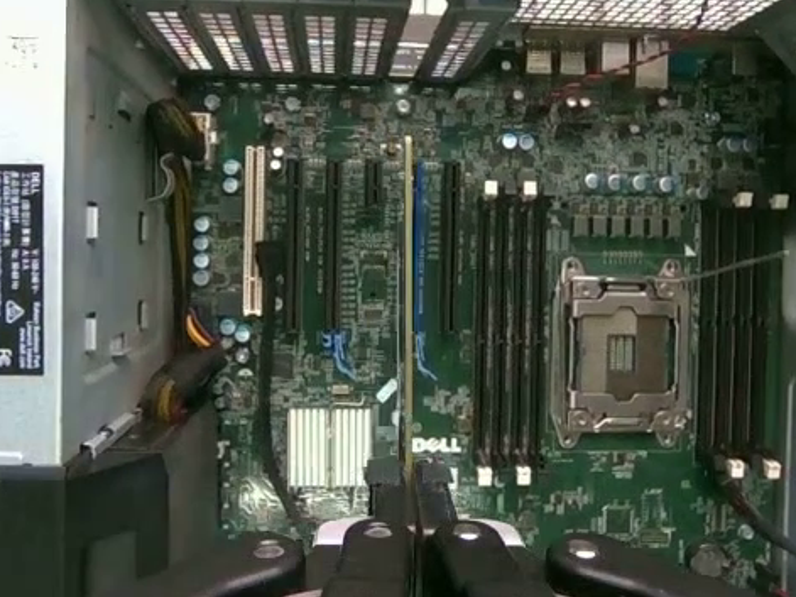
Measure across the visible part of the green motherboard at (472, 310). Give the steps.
Real size ≈ 27.1 cm
Edge pixels: (199, 302), (700, 317)
Size in the image = √((700 − 199)² + (317 − 302)²) = 501 px
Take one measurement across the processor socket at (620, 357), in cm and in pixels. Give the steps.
Real size ≈ 8.3 cm
Edge pixels: (619, 431), (623, 278)
Size in the image = √((623 − 619)² + (431 − 278)²) = 153 px
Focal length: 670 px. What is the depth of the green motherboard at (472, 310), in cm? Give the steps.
Distance = focal length × real size / size in the image = 670 × 27.1 / 501 = 36.2 cm
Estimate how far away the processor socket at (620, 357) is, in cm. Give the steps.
Distance = focal length × real size / size in the image = 670 × 8.3 / 153 = 36.3 cm
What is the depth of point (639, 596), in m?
0.091
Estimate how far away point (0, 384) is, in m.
0.202
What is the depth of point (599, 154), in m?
0.361
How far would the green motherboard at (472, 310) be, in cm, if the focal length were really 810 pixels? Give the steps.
Distance = focal length × real size / size in the image = 810 × 27.1 / 501 = 43.8 cm
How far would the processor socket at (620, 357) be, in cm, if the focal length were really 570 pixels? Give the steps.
Distance = focal length × real size / size in the image = 570 × 8.3 / 153 = 30.9 cm
